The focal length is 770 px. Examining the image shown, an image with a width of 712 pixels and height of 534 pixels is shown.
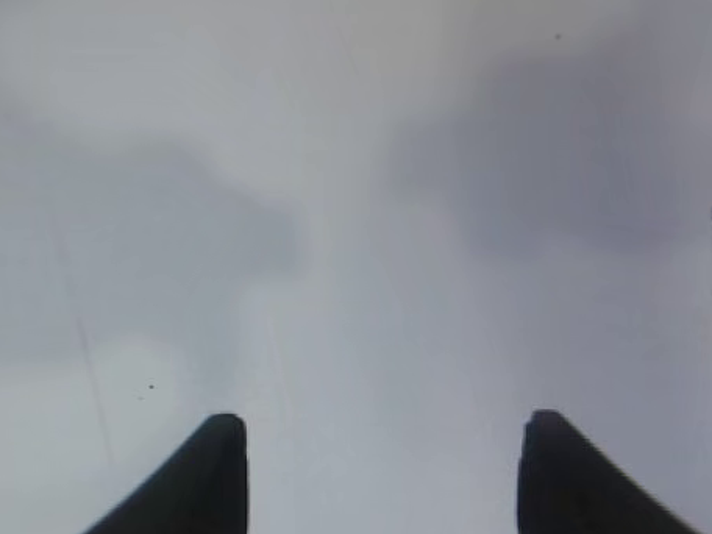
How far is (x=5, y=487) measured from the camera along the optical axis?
23.5 centimetres

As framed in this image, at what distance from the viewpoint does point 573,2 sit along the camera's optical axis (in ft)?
0.832

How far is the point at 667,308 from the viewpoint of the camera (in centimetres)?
26.0

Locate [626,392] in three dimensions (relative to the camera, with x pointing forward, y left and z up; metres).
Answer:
(0.259, -0.091, -0.042)

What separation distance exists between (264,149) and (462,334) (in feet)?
0.288

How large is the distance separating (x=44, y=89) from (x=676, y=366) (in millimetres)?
222

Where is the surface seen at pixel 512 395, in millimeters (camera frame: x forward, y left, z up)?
(254, -52, -43)

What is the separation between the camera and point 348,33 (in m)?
0.245

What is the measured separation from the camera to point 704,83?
26.0cm

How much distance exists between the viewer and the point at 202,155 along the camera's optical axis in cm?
23.9

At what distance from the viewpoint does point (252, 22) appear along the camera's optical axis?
0.791ft

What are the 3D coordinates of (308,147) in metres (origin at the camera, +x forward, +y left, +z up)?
(0.243, 0.015, 0.038)

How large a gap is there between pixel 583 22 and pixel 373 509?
17.4 centimetres

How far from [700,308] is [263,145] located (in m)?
0.157

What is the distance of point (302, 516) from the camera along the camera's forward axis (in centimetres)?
24.6

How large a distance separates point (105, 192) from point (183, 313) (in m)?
0.044

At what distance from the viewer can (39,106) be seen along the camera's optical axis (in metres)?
0.234

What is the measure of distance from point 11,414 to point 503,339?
0.155 metres
